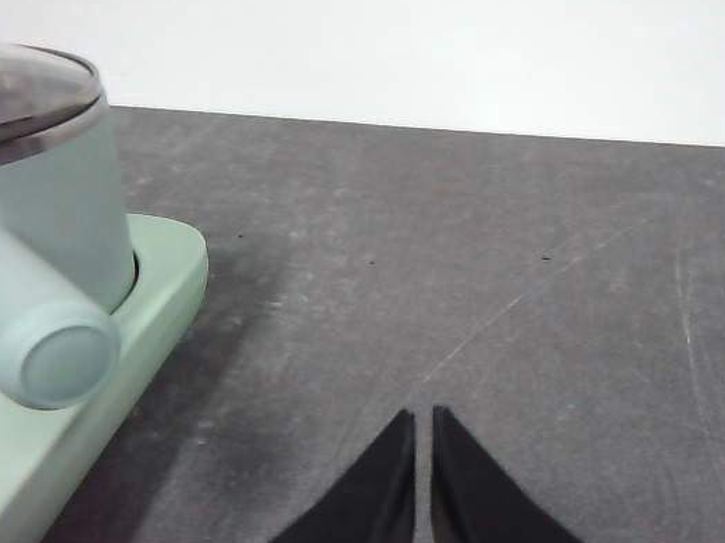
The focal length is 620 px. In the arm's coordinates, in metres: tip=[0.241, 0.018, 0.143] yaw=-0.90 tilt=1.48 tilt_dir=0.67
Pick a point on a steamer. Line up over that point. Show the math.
Steamer: pixel (49, 199)
Where the gripper would land: below the picture
Error right in the picture ≈ -0.135 m
Error up in the picture ≈ 0.121 m
Picture right, in the arm's axes = (cos(yaw), sin(yaw)) = (cos(-0.90), sin(-0.90)) = (0.622, -0.783)
Picture up, in the arm's axes = (-sin(yaw), cos(yaw)) = (0.783, 0.622)
Move = error right × picture right + error up × picture up = -0.135 × (0.622, -0.783) + 0.121 × (0.783, 0.622) = (0.011, 0.181) m
Goal = tip + move = (0.241, 0.018) + (0.011, 0.181) = (0.252, 0.199) m
Length of the move = √(0.011² + 0.181²) = 0.181 m
Lined up to begin with (within 0.02 m)? 0.181 ≥ 0.02, so no
